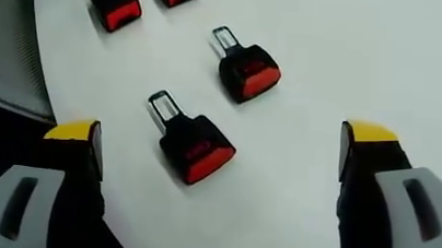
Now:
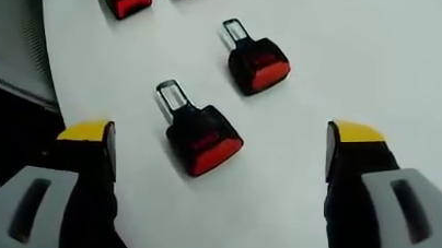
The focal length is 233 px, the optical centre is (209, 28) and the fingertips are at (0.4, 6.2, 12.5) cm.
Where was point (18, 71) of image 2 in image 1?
[14, 88]
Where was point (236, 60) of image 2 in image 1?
[227, 68]
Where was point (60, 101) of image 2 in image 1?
[56, 114]
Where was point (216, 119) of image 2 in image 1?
[207, 129]
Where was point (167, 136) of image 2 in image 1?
[161, 146]
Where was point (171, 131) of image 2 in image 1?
[164, 141]
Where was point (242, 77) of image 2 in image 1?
[233, 85]
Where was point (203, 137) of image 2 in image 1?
[195, 146]
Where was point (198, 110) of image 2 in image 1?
[190, 120]
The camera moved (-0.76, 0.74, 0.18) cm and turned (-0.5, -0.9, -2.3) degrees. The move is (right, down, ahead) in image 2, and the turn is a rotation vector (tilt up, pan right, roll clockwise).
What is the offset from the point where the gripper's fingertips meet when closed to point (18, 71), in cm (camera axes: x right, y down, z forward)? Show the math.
Match in image 1: (14, 88)
Lens distortion: too large to triangulate
Estimated depth ~ 17.9 cm
Right of the camera ~ -20.1 cm
Down from the camera ~ 4.5 cm
Offset = (right, down, depth) - fingertips = (-20.1, 4.5, 17.9) - (0.4, 6.2, 12.5) = (-20.5, -1.7, 5.4) cm
Between the fingers? no
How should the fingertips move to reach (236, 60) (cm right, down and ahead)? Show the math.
Match in image 1: (227, 68)
Lens distortion: small
Without the rotation = (227, 68) rotated by (0.5, 0.9, 2.3) degrees = (229, 67)
Parallax in x = 229 - 236 = -7 px, too small to triangulate
Estimated depth ~ 22.7 cm
Right of the camera = (x - centre x) * depth / focal length = (236 - 209) * 22.7 / 233 = 2.6 cm
Down from the camera = (y - centre y) * depth / focal length = (60 - 28) * 22.7 / 233 = 3.1 cm
Offset = (right, down, depth) - fingertips = (2.6, 3.1, 22.7) - (0.4, 6.2, 12.5) = (2.2, -3.1, 10.2) cm
Between the fingers? no
